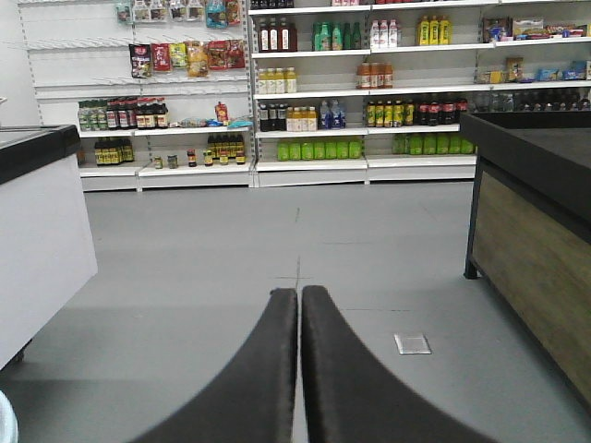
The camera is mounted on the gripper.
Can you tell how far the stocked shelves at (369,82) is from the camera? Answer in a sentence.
It's 3.58 meters away.

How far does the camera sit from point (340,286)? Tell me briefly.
2.11 meters or so.

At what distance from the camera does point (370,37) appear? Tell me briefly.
Approximately 3.47 meters.

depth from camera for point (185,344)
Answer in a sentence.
I'd say 1.69 meters.

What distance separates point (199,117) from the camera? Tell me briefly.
Estimated at 3.94 meters.

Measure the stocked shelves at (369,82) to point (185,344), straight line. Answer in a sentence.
The distance is about 2.60 meters.

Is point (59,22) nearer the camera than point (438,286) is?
No.

